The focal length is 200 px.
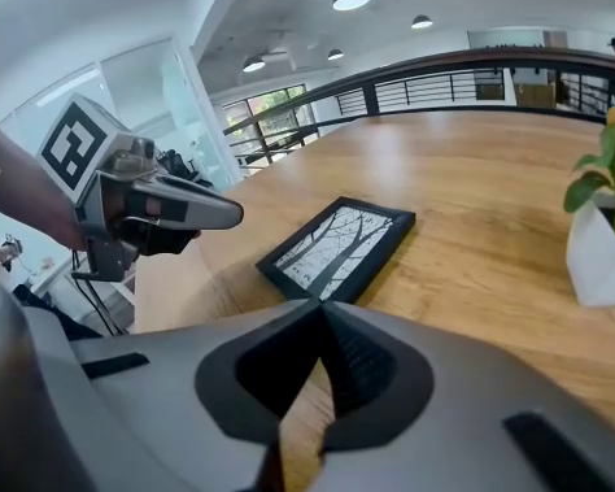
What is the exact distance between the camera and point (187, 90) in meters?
1.686

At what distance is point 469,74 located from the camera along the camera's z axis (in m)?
2.612

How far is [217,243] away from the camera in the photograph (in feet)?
1.026

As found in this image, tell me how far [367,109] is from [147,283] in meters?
1.122

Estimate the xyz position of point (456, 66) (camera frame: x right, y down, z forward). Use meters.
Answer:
(0.573, -0.658, 0.429)

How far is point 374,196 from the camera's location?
26.6cm

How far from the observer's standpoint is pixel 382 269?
177mm

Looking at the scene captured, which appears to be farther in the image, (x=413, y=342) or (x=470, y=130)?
(x=470, y=130)

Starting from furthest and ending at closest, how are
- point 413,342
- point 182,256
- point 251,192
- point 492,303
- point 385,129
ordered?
point 385,129
point 251,192
point 182,256
point 492,303
point 413,342

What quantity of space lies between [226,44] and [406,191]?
199.56 inches

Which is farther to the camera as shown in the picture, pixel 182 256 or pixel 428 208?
pixel 182 256

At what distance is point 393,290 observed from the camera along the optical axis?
0.518 feet

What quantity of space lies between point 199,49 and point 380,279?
3.044m

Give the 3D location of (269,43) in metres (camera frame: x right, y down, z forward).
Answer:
(-0.988, -4.544, 2.999)

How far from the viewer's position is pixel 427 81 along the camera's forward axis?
3337 millimetres

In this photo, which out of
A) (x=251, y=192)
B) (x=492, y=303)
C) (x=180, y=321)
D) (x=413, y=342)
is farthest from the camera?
(x=251, y=192)

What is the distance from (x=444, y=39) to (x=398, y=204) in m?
6.029

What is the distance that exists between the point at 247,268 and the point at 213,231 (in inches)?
6.11

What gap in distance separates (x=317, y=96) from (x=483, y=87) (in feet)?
16.539

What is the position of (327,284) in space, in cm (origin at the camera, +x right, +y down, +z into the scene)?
(1.8, 3.5, 17.6)

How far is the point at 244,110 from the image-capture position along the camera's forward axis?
13.623 ft

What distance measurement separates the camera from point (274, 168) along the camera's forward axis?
540 millimetres
